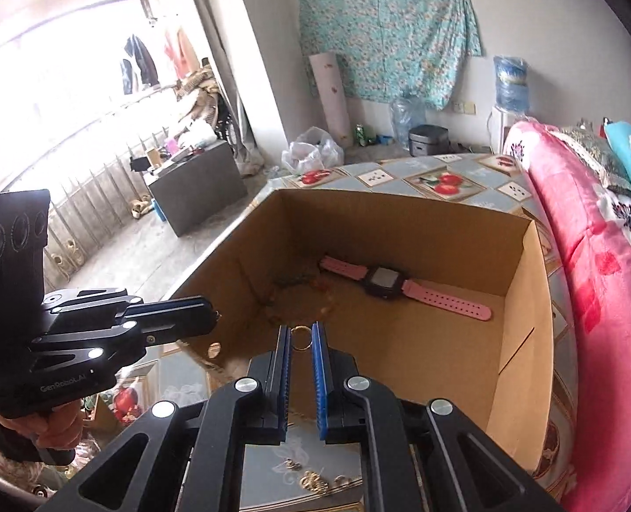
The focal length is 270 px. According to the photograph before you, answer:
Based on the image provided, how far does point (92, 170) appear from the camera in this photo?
169.6cm

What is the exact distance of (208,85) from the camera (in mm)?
1672

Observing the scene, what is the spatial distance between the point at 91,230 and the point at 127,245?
2.094 feet

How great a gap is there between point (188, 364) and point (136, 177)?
2538 millimetres

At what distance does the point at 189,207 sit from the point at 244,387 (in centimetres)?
166.3

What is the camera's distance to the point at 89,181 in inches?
67.23

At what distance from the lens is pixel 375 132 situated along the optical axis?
201.8cm

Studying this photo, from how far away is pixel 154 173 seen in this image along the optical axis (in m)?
1.34

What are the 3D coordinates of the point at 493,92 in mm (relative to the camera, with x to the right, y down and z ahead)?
(1296, -1183, 1369)

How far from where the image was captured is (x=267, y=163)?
2.01 meters

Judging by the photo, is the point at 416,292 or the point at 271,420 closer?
the point at 271,420

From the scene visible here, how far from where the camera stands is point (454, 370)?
21.8cm

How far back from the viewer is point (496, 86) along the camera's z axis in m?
1.25

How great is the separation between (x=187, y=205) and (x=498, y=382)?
5.501 feet

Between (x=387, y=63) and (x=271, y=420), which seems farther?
(x=387, y=63)

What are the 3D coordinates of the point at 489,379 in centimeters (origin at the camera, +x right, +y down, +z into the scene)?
(16.8, 11.4, 19.9)

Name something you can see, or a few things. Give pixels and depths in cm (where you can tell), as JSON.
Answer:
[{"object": "hanging teal flowered cloth", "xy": [390, 34]}, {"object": "rolled pink mat", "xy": [331, 99], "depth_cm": 179.1}, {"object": "white plastic bag", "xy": [311, 152], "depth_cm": 170.3}, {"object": "bright barred window", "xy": [60, 131]}, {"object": "bright pink flowered blanket", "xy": [588, 284]}, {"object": "thin gold ring", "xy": [301, 339]}]
